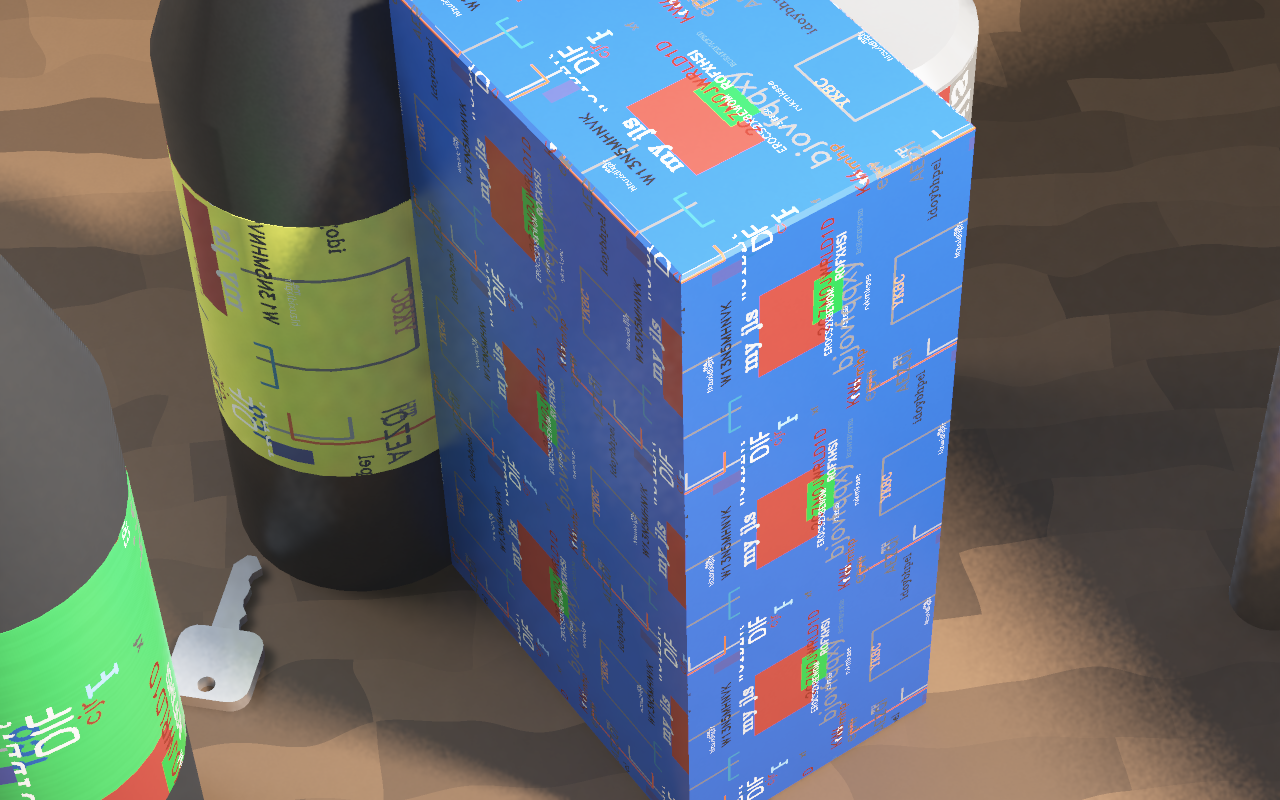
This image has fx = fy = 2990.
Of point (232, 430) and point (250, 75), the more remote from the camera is point (232, 430).
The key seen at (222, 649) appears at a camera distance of 0.649 m.
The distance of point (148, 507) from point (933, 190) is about 0.239 m.
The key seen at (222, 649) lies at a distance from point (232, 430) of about 0.048 m.
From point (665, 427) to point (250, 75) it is 0.105 m.
